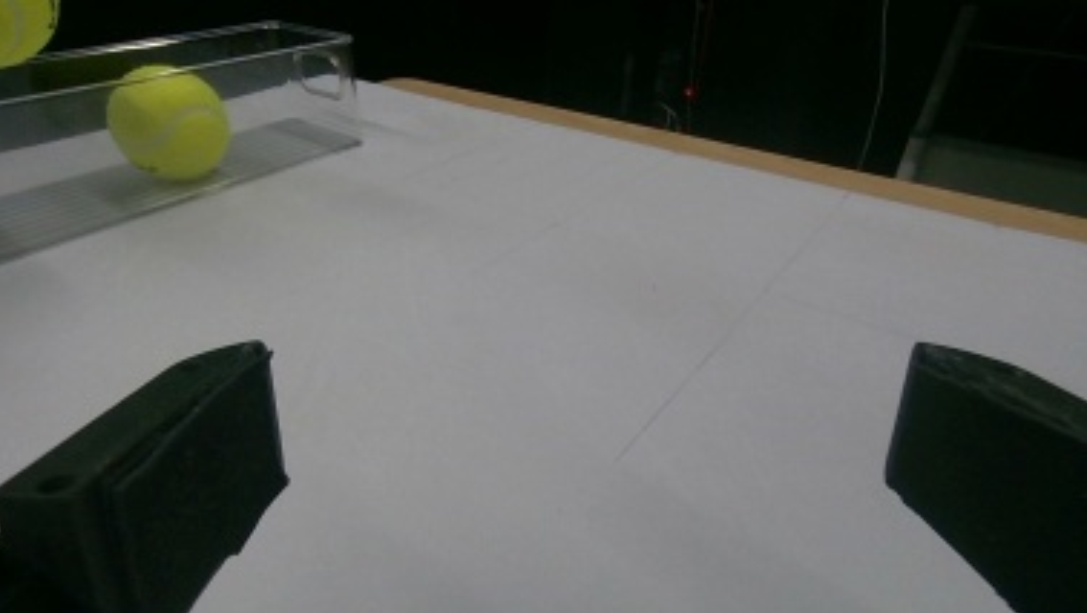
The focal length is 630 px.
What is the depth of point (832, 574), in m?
0.172
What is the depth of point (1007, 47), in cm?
123.8
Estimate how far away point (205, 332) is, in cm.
26.4
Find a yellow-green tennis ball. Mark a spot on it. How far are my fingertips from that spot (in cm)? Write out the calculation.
Where the fingertips would meet: pixel (580, 381), depth: about 11.2 cm
Yellow-green tennis ball: pixel (171, 128), depth: about 35.1 cm
Ahead = object depth - fingertip depth = 35.1 - 11.2 = 23.9 cm
Right of the fingertips: about -21.2 cm
Down from the fingertips: about -12.9 cm
Total distance = sqrt(ahead^2 + right^2 + down^2) = sqrt(23.9^2 + (-21.2)^2 + (-12.9)^2) = 34.5 cm
